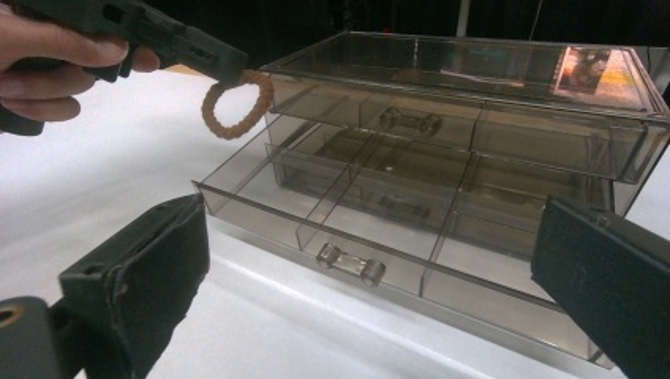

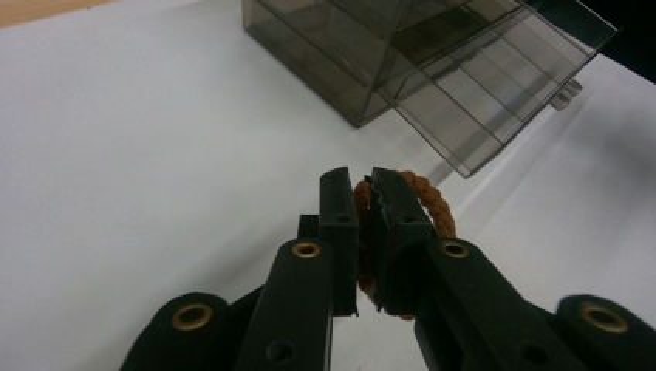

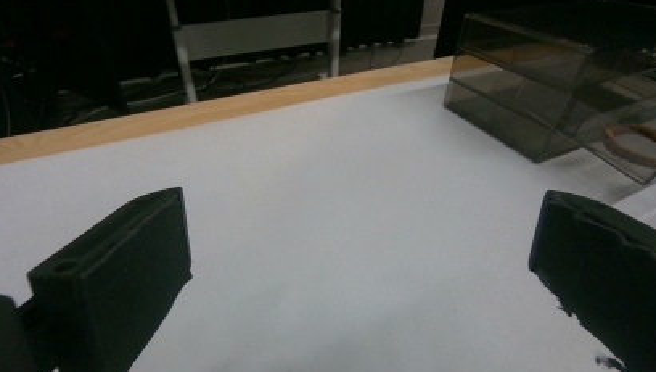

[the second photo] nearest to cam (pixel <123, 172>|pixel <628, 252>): Pixel <123, 172>.
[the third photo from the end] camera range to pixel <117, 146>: 39.0 centimetres.
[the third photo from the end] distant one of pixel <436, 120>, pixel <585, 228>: Pixel <436, 120>.
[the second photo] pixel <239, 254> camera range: 17.3 centimetres.
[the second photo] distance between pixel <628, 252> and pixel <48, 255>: 34.0 centimetres.
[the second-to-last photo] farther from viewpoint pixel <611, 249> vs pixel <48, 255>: Pixel <611, 249>.
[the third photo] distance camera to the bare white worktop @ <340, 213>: 26.8 centimetres.
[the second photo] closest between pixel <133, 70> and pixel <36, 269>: Pixel <36, 269>.
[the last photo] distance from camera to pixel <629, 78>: 31.2 centimetres.
